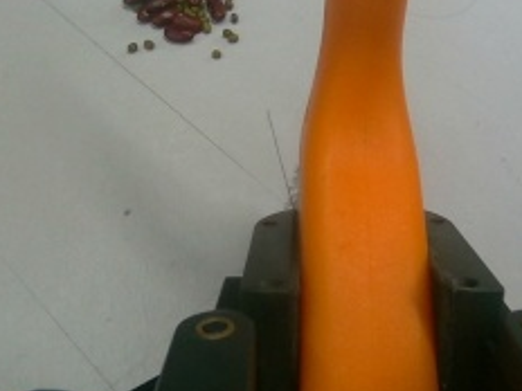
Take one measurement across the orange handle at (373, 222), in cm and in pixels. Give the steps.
Actual span ~ 2.3 cm
Endpoints: (300, 222), (424, 222)
Span in the image = 424 - 300 = 124 px
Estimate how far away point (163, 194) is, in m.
0.200
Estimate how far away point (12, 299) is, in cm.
17.5
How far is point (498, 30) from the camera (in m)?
0.264
